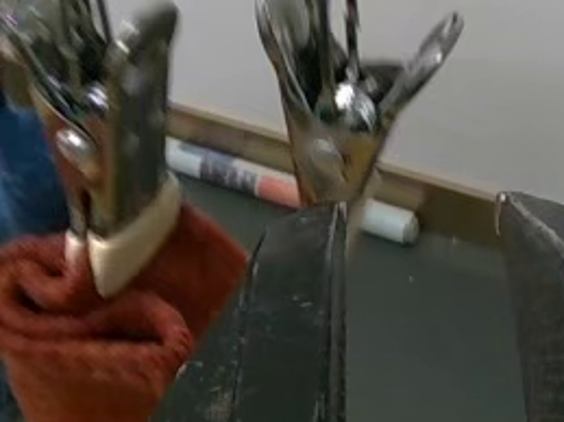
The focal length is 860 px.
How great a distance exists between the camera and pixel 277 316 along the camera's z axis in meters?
0.075

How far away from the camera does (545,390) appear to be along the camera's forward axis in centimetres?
8.0

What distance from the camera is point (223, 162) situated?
119.5 cm

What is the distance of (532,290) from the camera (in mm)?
85

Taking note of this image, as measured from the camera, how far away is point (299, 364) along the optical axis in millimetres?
70

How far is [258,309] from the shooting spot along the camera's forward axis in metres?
0.077

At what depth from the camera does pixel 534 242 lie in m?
0.085

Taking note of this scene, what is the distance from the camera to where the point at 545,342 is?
0.263ft
